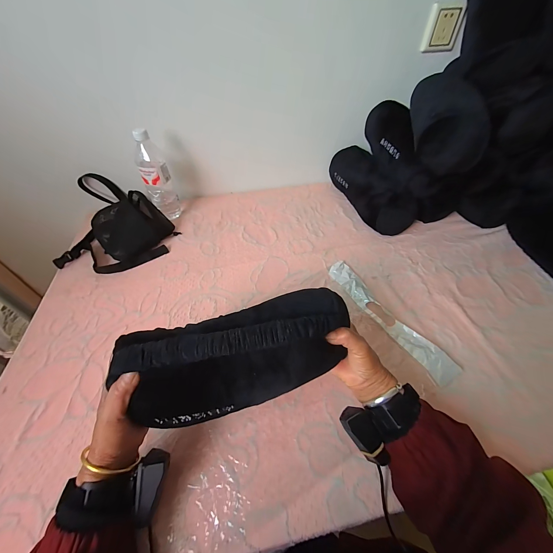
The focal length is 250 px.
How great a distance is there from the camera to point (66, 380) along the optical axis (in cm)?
42.3

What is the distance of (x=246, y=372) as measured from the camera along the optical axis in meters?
0.26

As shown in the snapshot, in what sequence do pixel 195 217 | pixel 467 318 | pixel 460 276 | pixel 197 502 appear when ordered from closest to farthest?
pixel 197 502, pixel 467 318, pixel 460 276, pixel 195 217

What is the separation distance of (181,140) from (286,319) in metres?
0.69

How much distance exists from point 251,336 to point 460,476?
271 mm

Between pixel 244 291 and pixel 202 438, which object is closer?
pixel 202 438

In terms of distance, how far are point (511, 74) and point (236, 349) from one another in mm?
678

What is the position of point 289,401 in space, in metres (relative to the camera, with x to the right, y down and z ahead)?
(0.020, 0.197, 0.399)

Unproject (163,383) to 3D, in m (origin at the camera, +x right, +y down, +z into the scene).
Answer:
(-0.118, 0.112, 0.264)

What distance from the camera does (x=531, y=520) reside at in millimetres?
249

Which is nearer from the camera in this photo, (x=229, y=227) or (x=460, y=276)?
(x=460, y=276)

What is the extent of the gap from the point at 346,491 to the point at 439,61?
965 mm

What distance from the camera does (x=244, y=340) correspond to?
9.90 inches

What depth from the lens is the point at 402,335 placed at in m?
0.46

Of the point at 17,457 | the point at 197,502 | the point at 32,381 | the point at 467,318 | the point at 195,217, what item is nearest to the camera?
the point at 197,502

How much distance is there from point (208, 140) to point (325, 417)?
0.78 m

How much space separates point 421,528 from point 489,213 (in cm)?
69.2

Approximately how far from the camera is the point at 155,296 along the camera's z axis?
1.779 feet

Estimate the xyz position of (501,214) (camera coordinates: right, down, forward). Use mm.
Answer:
(573, -157, 642)

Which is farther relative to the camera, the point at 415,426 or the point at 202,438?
the point at 202,438

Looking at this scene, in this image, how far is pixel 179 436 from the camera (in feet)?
1.18

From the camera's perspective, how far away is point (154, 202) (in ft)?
2.27

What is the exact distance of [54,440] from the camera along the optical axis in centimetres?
36.8
